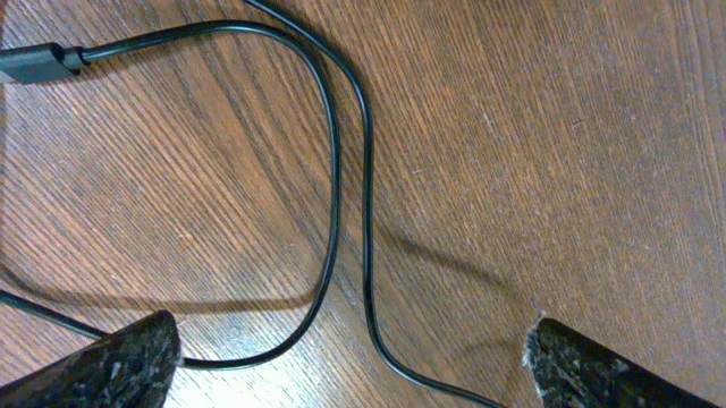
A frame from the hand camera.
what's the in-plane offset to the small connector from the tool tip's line Left by 92 millimeters, then up by 63 millimeters.
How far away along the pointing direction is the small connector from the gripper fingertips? 41 millimeters.
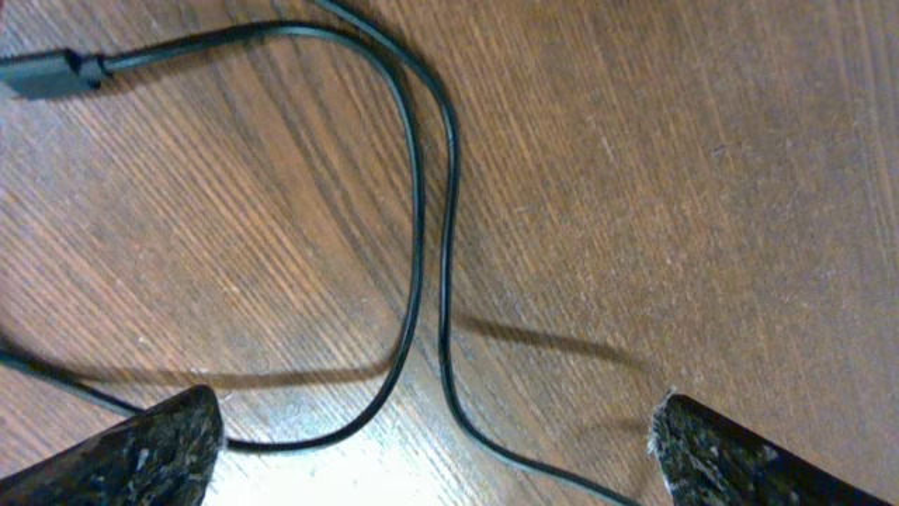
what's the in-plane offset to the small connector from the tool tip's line Left by 91 millimeters, then up by 63 millimeters.
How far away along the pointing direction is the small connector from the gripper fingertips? 41 millimeters.
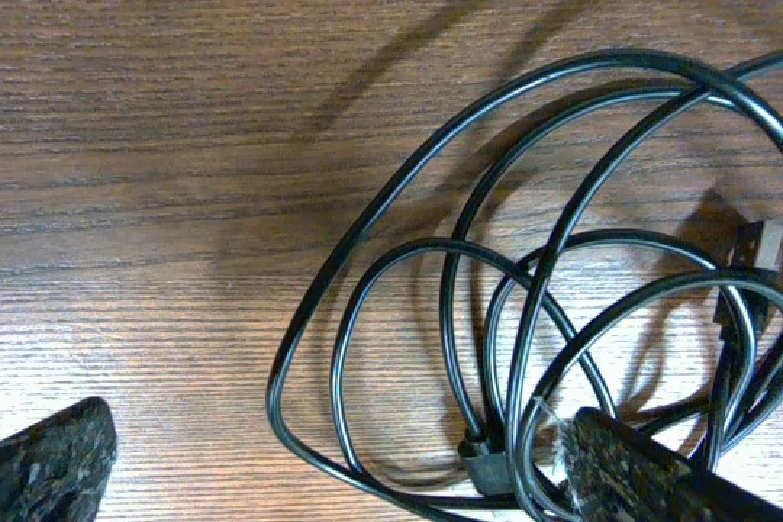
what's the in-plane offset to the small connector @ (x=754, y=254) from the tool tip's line Right by 107 millimeters, then up by 20 millimeters.
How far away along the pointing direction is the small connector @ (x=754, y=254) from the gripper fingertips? 41 millimeters.
